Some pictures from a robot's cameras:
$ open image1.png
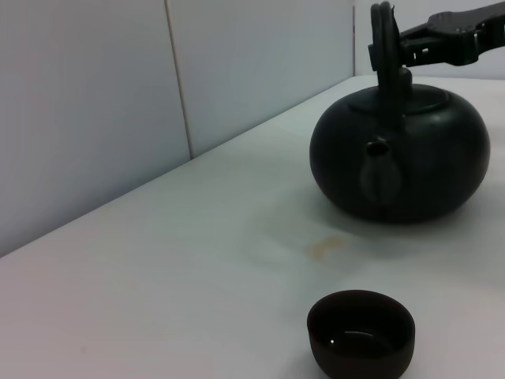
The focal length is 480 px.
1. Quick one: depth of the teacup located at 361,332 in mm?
Roughly 263 millimetres.
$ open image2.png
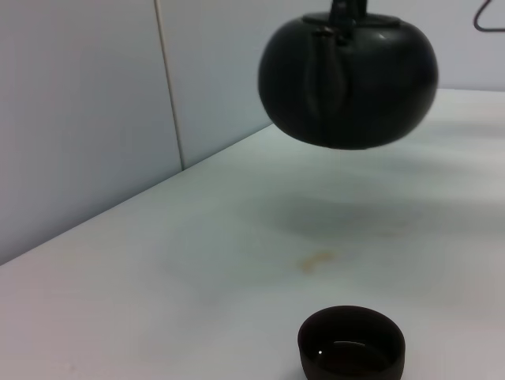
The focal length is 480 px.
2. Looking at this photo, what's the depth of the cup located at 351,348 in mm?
Roughly 263 millimetres.
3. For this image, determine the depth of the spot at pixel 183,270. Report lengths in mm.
Roughly 358 millimetres.
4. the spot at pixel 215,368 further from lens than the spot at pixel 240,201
No.
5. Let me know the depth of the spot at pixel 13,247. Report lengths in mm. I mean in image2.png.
Roughly 414 millimetres.
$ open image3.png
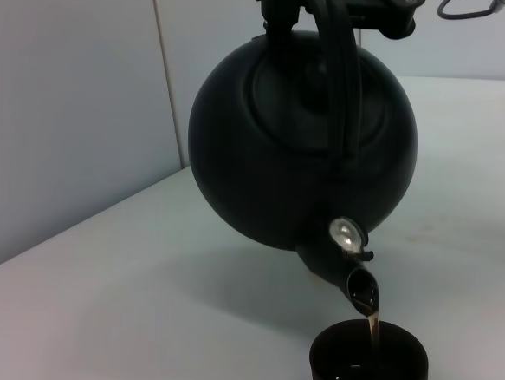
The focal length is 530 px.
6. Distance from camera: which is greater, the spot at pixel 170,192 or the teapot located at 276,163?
The spot at pixel 170,192.
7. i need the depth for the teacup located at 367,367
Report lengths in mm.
Roughly 261 millimetres.
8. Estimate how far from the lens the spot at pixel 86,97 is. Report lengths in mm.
Roughly 443 millimetres.
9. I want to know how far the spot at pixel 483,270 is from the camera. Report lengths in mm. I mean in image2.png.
Roughly 320 millimetres.
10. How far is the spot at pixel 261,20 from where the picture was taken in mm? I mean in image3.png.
Roughly 597 millimetres.
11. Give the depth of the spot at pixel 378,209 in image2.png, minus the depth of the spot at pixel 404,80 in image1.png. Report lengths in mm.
82 millimetres.
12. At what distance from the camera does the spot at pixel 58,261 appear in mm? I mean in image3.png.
Roughly 397 millimetres.
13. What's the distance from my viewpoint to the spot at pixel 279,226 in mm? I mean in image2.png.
Roughly 402 millimetres.
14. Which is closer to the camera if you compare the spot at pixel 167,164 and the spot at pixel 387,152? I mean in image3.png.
The spot at pixel 387,152.
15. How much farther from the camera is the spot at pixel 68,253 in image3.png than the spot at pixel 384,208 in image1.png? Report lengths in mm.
61 millimetres.
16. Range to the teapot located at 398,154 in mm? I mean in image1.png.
Roughly 325 millimetres.
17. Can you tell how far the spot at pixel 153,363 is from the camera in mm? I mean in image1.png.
Roughly 265 millimetres.
